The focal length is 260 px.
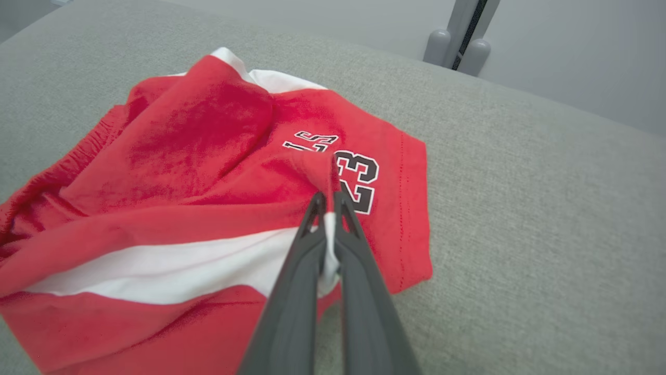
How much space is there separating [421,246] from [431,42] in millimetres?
459

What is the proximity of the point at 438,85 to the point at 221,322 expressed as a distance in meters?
0.249

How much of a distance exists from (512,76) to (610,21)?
0.146 meters

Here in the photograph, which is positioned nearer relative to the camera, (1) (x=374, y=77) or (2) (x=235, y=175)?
(2) (x=235, y=175)

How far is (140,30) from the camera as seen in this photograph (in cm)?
30.7

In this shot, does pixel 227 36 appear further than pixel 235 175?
Yes

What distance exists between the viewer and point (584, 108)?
0.440m

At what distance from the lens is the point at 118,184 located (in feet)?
0.454

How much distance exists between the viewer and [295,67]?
0.249 metres

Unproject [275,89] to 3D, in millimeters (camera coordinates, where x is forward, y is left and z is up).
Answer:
(179, 40, 67)

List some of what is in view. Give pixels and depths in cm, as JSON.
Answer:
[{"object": "garment", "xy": [208, 172], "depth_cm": 15.1}]

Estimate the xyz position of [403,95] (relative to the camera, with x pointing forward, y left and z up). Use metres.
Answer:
(0.225, -0.063, 0.078)

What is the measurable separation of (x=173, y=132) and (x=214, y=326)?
0.104 metres

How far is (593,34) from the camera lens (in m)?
0.356

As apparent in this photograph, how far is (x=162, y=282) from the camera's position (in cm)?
11.6

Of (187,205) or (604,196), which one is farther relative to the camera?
(604,196)

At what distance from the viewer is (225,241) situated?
12.9 centimetres

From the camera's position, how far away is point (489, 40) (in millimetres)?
436
